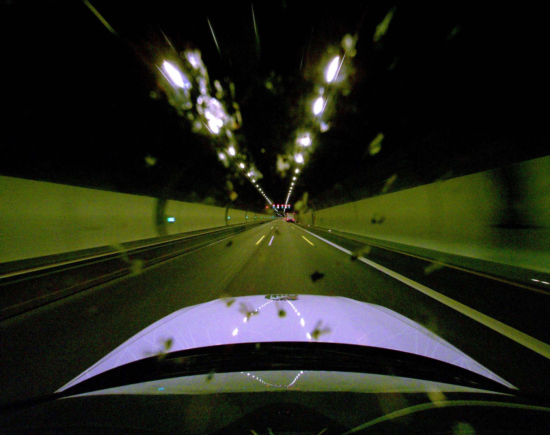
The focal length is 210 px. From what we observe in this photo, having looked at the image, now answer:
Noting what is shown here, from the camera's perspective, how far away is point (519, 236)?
19.8 ft

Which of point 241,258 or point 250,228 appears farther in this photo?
point 250,228

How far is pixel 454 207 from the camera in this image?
8361mm

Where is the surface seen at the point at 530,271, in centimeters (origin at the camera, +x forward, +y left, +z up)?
(536, -656, -141)

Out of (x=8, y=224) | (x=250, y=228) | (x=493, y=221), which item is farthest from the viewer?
(x=250, y=228)

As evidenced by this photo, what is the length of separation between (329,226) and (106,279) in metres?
26.9

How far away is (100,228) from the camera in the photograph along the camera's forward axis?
436 inches

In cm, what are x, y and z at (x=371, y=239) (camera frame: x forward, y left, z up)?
(1344, -604, -152)

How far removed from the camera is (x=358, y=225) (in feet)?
60.9

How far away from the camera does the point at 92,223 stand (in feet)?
34.9

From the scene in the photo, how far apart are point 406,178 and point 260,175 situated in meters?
23.2

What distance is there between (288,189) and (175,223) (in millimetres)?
29695

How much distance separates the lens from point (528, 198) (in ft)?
19.2

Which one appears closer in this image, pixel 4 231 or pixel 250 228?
pixel 4 231

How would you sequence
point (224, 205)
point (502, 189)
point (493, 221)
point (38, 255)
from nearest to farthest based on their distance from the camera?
1. point (502, 189)
2. point (493, 221)
3. point (38, 255)
4. point (224, 205)

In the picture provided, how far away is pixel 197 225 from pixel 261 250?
16.4 metres

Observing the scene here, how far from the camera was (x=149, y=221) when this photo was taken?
1518 cm

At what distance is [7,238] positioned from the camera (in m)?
7.30

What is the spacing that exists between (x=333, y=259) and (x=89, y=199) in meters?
12.2

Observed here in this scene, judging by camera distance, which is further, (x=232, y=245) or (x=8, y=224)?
(x=232, y=245)

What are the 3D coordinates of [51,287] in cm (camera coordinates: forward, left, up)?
(391, 433, -133)

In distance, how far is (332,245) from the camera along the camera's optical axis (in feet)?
37.8

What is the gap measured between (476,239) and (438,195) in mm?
2483
